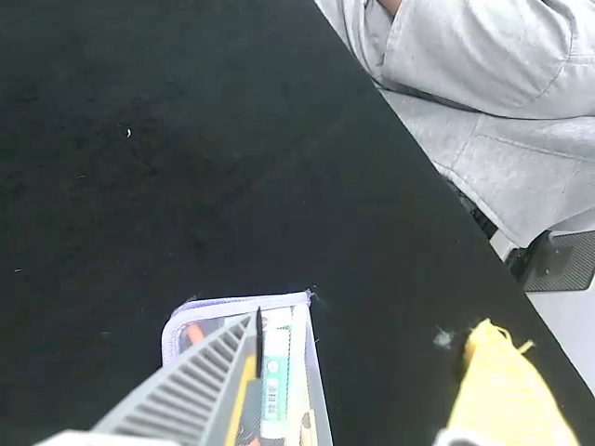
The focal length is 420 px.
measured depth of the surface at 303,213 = 0.409 m
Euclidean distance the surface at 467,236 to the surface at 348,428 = 0.263 m
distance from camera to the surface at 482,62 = 0.519 m
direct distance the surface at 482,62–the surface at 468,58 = 0.018 m
